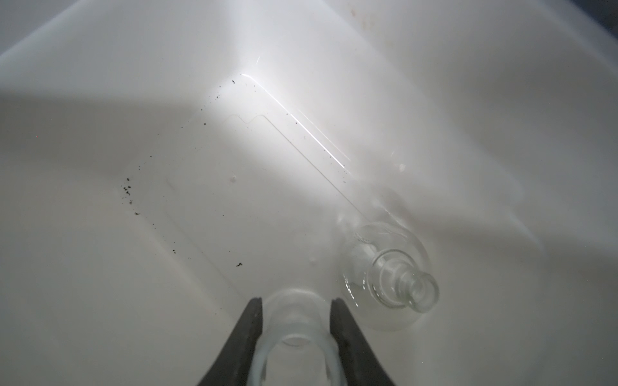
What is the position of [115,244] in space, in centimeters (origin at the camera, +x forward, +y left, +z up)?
(20.8, 17.5, -5.1)

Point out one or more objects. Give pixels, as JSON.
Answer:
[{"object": "clear glass beaker", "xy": [295, 321]}, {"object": "small clear flask", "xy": [388, 274]}]

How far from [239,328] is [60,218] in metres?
0.249

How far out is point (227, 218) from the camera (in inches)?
8.63

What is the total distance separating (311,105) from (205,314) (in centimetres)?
22.6

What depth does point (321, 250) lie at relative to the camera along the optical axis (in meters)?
0.220

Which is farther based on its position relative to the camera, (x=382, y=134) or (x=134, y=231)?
(x=382, y=134)

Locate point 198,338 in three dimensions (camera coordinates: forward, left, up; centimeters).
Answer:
(20.0, 9.1, -13.1)

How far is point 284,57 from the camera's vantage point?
9.22 inches

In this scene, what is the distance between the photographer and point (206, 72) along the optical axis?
0.705 ft

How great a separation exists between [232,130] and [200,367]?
215 millimetres

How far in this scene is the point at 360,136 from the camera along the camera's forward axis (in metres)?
0.243

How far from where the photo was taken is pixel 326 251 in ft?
0.723

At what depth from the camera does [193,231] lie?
0.215 metres

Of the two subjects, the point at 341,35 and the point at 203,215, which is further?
the point at 203,215

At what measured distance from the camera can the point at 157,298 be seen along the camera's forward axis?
20.3 cm

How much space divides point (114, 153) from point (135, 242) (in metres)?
0.085
